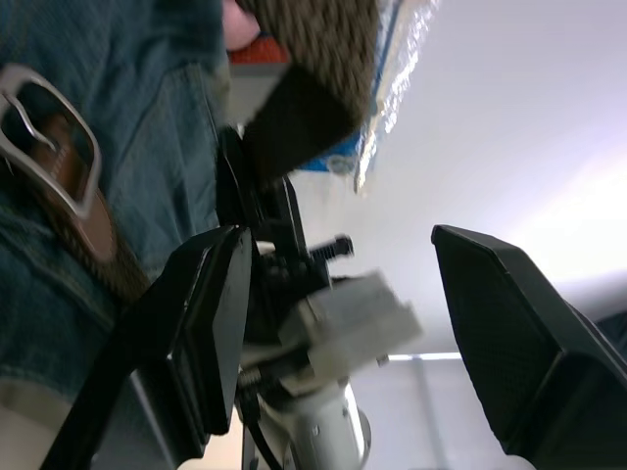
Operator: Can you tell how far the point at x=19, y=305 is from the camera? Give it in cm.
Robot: 11.1
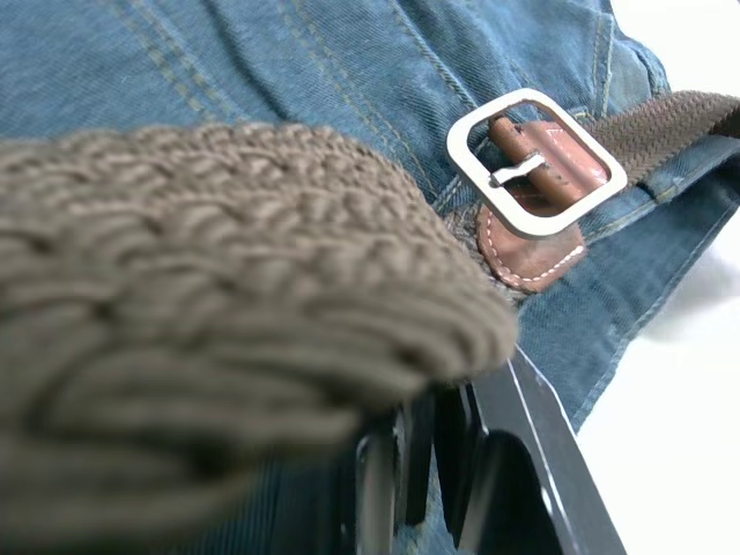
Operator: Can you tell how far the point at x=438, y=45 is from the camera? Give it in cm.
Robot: 13.0
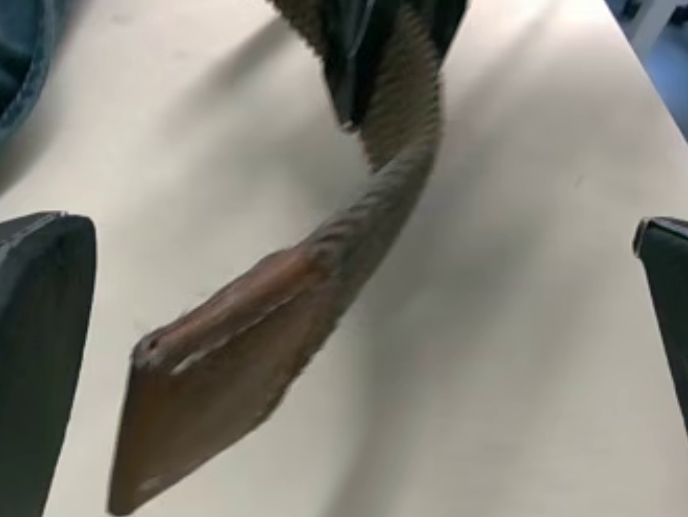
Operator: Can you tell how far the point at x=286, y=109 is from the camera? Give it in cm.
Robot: 28.1
